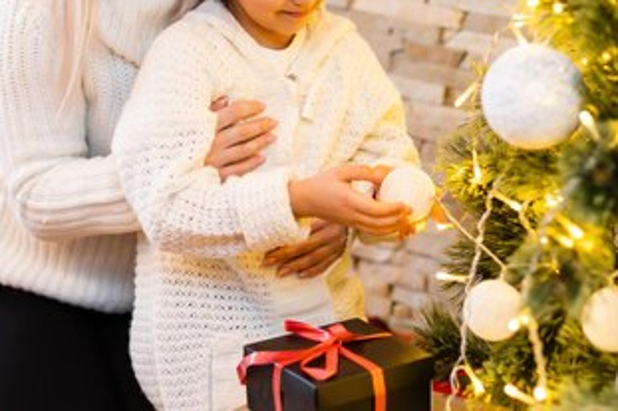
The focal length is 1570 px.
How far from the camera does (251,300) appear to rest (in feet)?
6.04

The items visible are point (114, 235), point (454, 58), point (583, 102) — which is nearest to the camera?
point (583, 102)

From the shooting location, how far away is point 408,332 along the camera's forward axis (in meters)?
2.67

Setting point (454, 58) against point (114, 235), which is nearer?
point (114, 235)

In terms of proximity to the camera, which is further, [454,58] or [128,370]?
[454,58]

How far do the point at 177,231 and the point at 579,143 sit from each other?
1.85 ft

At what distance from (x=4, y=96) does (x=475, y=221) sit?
1.97 feet

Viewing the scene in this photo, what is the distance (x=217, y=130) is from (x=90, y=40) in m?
0.26

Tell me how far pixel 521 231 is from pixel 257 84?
399mm

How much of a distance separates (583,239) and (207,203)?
1.71 ft

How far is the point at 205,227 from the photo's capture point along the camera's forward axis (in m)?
1.71

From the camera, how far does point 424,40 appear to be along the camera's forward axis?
2.55 m

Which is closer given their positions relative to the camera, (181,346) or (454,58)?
(181,346)

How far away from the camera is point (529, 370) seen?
1.53m

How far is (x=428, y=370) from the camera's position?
65.2 inches

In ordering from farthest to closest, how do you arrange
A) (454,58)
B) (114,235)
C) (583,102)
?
(454,58)
(114,235)
(583,102)

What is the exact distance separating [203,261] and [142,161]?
0.50 feet

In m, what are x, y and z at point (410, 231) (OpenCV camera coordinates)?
(0.11, 0.03, 1.76)

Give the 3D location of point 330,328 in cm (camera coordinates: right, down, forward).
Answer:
(2, 13, 173)

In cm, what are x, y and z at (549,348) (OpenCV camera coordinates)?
(23, 14, 152)

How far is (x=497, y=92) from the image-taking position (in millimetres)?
1330

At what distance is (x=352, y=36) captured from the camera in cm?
191

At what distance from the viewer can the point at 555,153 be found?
144 cm
